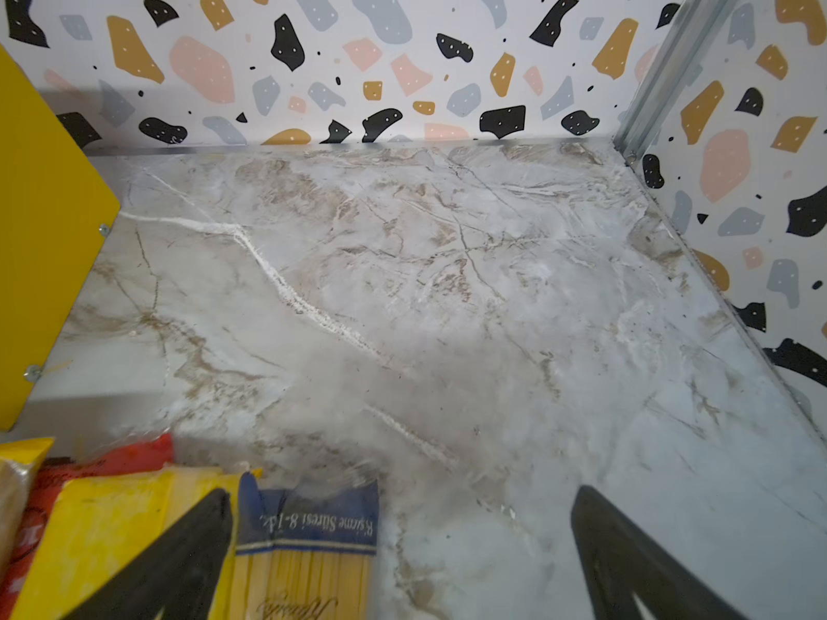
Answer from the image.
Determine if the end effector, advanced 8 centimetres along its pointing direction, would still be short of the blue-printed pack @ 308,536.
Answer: no
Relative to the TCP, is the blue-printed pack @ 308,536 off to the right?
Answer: no
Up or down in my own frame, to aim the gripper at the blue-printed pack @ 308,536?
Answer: down
